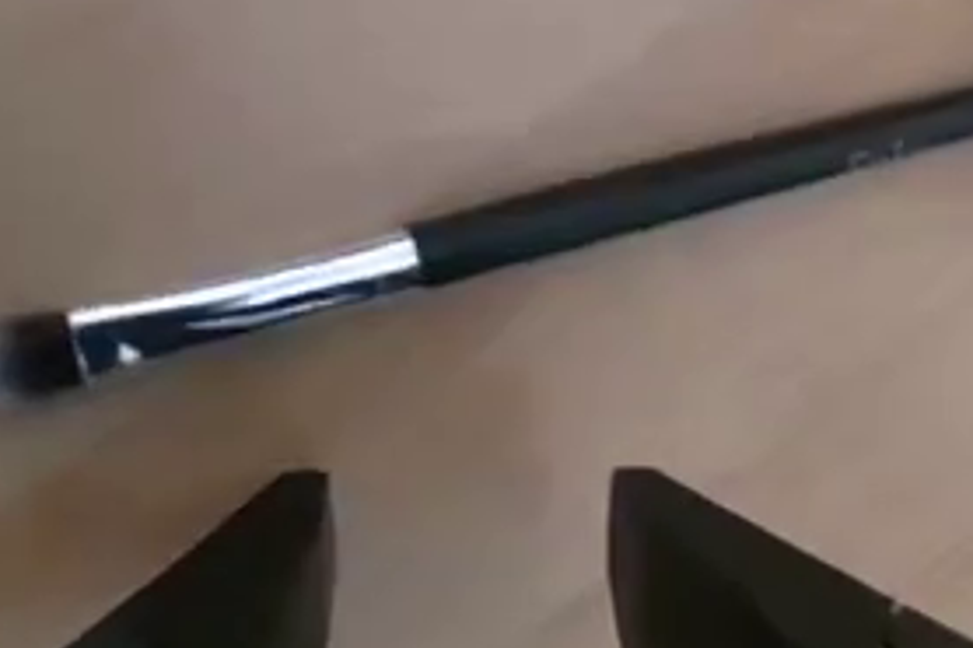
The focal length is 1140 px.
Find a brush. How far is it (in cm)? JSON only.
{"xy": [36, 355], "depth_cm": 9.9}
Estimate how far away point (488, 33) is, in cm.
10.7
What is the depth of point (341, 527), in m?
0.115
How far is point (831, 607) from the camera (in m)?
0.075
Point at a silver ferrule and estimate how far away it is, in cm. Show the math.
Pixel: (145, 331)
Edge pixels: (74, 348), (414, 251)
Apparent size = √((414 − 74)² + (348 − 251)²) = 354 px
True size ≈ 3.3 cm
Depth = focal length × true size / apparent size = 1140 × 3.3 / 354 = 10.6 cm
